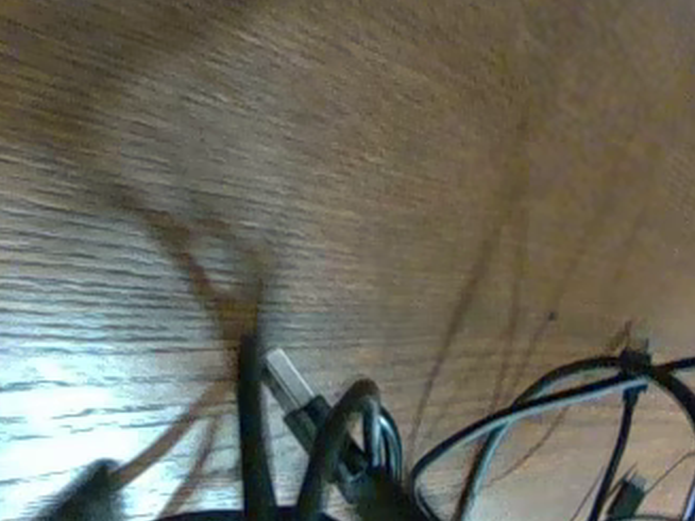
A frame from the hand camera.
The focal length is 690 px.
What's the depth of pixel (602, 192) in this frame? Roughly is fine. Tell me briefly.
The image puts pixel (602, 192) at a depth of 221 mm.
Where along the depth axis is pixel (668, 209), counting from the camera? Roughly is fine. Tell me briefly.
The range from the camera to pixel (668, 209) is 261 mm.
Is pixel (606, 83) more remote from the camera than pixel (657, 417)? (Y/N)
N
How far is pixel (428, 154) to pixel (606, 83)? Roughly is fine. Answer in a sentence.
A straight line from pixel (428, 154) to pixel (606, 83) would be 68 mm long.
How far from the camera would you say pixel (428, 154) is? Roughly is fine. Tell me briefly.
Looking through the camera, pixel (428, 154) is about 156 mm away.
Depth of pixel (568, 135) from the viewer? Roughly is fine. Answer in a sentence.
In this image, the depth of pixel (568, 135) is roughly 192 mm.
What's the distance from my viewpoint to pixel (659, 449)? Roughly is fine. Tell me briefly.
The image puts pixel (659, 449) at a depth of 416 mm.
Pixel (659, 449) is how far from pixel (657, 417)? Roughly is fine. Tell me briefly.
The Euclidean distance from pixel (657, 417) to pixel (659, 449) measures 48 mm.
